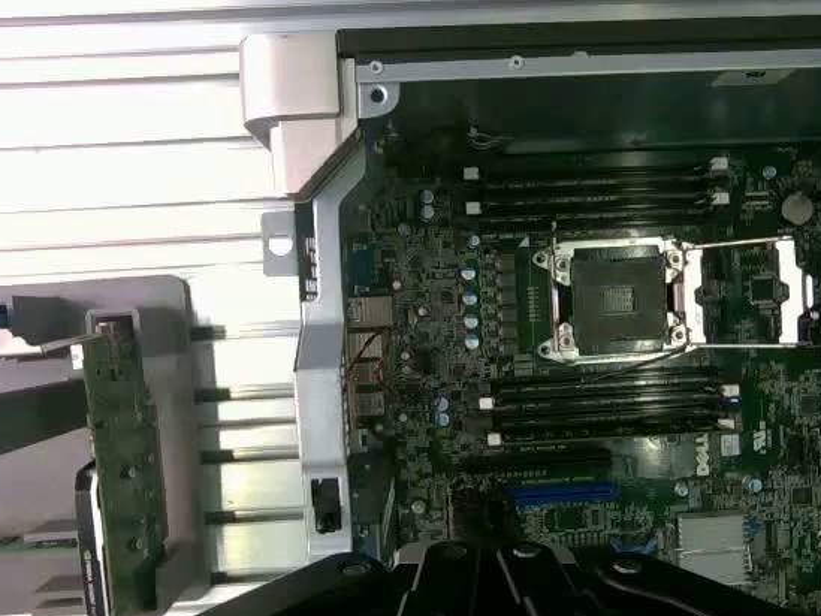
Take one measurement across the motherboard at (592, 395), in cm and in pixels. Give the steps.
Physical span ≈ 24.3 cm
Edge pixels: (591, 155), (593, 548)
Span in pixels = √((593 − 591)² + (548 − 155)²) = 393 px
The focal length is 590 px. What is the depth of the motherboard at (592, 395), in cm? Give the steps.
Depth = focal length × physical span / span in pixels = 590 × 24.3 / 393 = 36.5 cm
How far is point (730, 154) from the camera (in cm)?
35.9
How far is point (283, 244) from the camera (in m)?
0.222
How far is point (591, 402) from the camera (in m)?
0.361
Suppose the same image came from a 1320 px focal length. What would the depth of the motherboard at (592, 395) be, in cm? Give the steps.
Depth = focal length × physical span / span in pixels = 1320 × 24.3 / 393 = 81.6 cm
